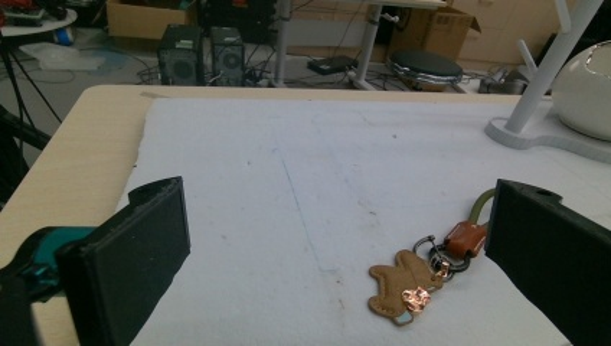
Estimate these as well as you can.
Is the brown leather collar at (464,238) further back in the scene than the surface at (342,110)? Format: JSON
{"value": false}

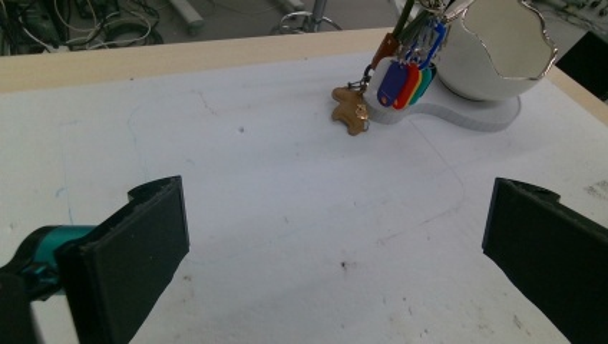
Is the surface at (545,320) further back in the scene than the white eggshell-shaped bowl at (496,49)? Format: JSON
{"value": false}

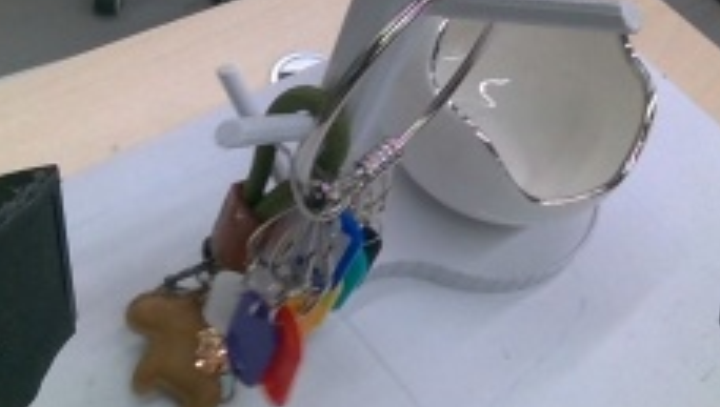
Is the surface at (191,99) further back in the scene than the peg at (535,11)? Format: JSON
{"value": true}

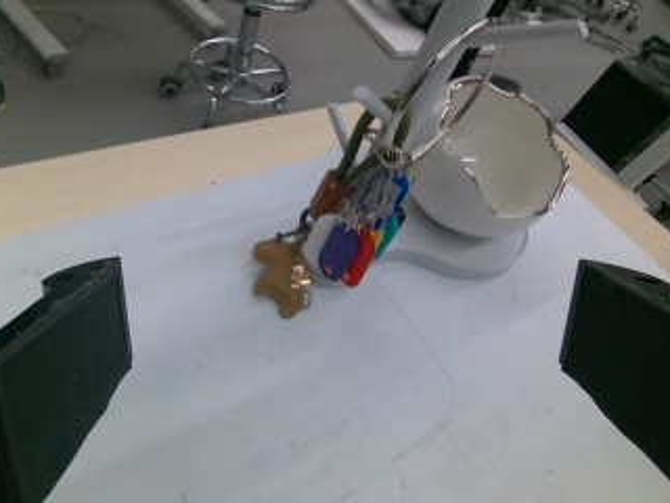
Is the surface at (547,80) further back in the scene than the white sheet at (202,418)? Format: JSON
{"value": true}

